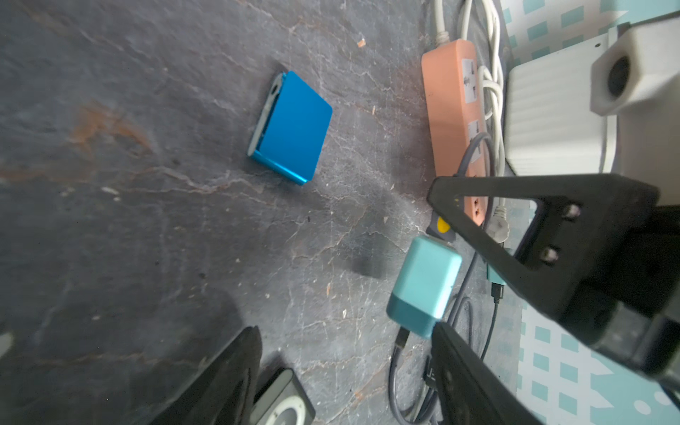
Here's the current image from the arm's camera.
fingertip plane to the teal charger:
3 centimetres
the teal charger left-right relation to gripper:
Right
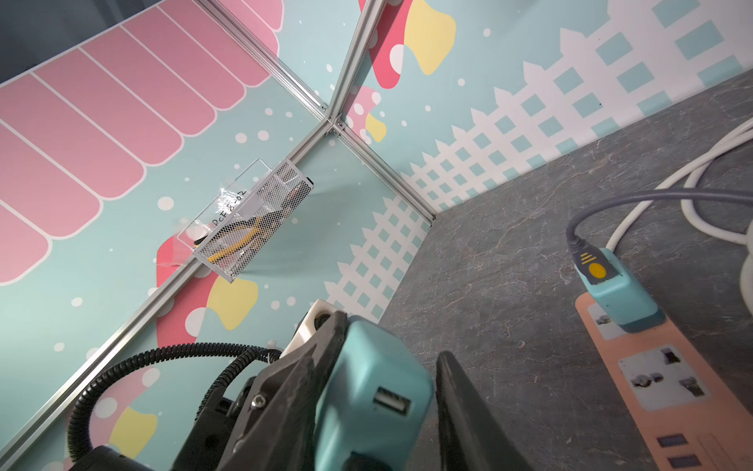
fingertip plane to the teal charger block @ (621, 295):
8 centimetres
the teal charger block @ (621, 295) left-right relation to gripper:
Right
